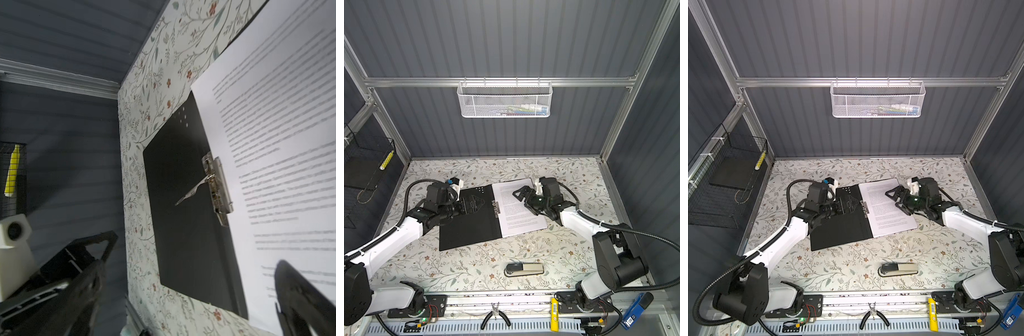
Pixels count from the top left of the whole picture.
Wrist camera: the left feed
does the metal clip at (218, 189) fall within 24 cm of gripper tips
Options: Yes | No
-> Yes
